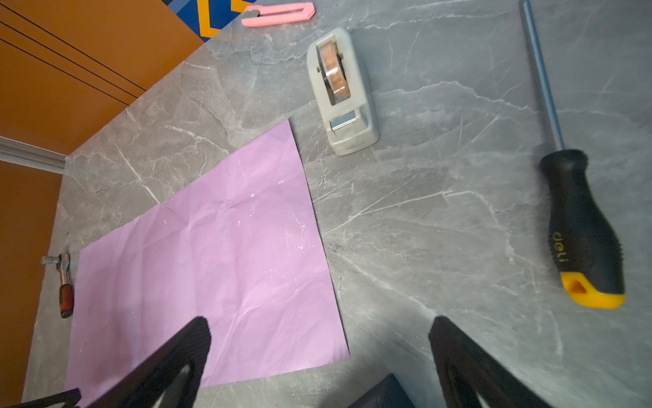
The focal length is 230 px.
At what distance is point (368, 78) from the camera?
26.6cm

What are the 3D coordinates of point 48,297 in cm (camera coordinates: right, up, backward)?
(-62.3, -21.6, -52.6)

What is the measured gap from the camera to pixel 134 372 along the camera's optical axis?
66mm

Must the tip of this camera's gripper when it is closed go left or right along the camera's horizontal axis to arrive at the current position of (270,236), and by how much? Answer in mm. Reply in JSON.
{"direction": "left", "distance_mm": 58}

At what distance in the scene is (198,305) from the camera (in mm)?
312

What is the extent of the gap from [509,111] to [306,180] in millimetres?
205

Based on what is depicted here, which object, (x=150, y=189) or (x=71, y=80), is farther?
(x=71, y=80)

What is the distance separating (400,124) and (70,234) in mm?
754

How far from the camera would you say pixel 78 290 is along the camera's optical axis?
0.469 metres

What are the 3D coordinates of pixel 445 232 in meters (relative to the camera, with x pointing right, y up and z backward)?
(0.112, -0.029, -0.201)

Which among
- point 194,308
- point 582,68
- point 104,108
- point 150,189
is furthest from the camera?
point 104,108

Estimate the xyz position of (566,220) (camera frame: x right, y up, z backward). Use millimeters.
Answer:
(167, -14, -154)

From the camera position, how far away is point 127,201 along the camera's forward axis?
1.499 ft

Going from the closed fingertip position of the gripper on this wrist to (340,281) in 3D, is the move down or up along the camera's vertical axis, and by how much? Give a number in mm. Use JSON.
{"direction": "down", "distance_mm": 30}

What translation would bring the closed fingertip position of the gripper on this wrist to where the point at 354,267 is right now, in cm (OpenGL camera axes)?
(3.7, -1.6, -13.6)

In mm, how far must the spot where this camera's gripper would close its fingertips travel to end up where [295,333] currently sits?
173

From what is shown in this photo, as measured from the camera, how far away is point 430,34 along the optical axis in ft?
0.809

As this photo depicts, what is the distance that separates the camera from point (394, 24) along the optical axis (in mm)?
268

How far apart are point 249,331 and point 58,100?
26.84 inches

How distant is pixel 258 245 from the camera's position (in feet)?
0.947

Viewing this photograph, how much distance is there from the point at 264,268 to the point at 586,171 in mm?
301

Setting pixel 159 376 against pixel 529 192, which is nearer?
pixel 159 376

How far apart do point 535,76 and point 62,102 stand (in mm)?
861

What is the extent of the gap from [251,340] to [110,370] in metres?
0.297

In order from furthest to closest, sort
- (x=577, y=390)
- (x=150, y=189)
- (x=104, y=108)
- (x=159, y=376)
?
(x=104, y=108) → (x=150, y=189) → (x=577, y=390) → (x=159, y=376)

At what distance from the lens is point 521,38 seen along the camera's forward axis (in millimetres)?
207

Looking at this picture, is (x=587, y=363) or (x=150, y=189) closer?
(x=587, y=363)
